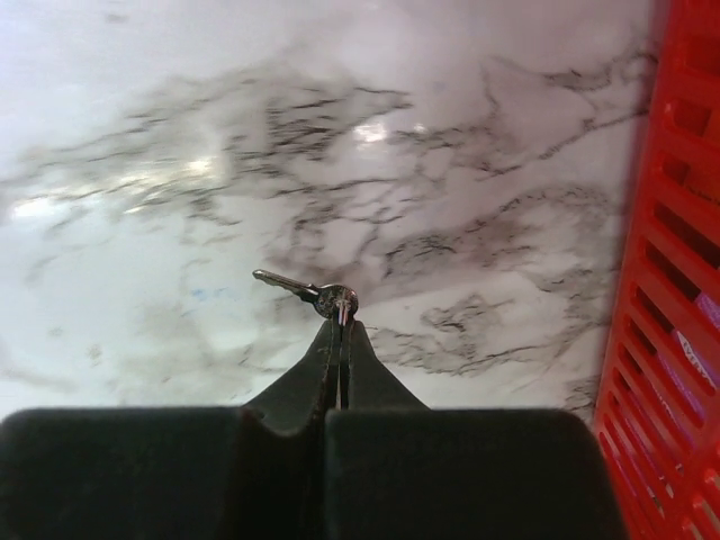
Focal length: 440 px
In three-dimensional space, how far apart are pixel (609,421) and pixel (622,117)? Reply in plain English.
Taking depth into account, pixel (609,421) and pixel (622,117) are 0.130 m apart.

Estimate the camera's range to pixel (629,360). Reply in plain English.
Pixel (629,360) appears at a camera distance of 0.164 m.

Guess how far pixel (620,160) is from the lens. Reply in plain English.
Pixel (620,160) sits 0.145 m from the camera.

